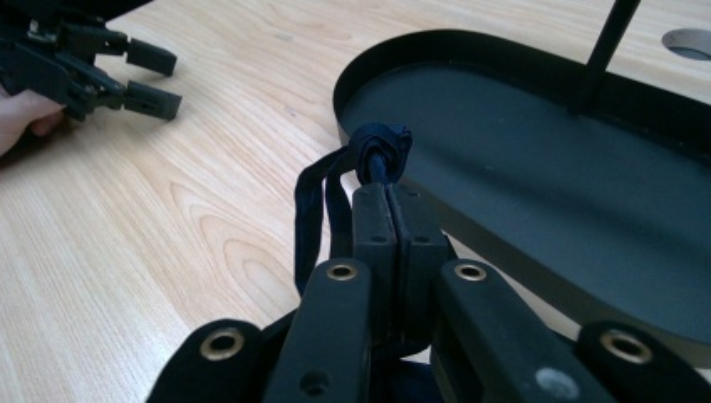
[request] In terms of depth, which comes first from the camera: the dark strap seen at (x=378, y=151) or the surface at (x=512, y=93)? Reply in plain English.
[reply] In the comparison between the dark strap seen at (x=378, y=151) and the surface at (x=512, y=93), the closer to the camera is the dark strap seen at (x=378, y=151).
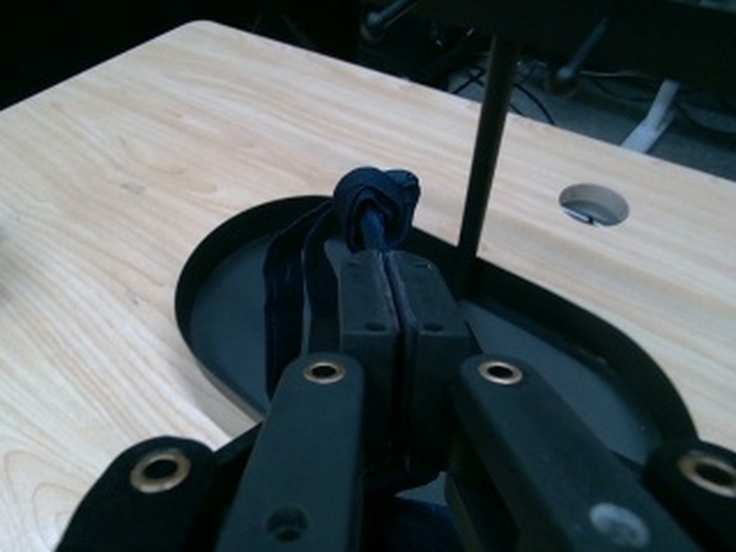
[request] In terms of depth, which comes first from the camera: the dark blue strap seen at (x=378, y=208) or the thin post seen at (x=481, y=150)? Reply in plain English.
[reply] In the comparison between the dark blue strap seen at (x=378, y=208) and the thin post seen at (x=481, y=150), the closer to the camera is the dark blue strap.
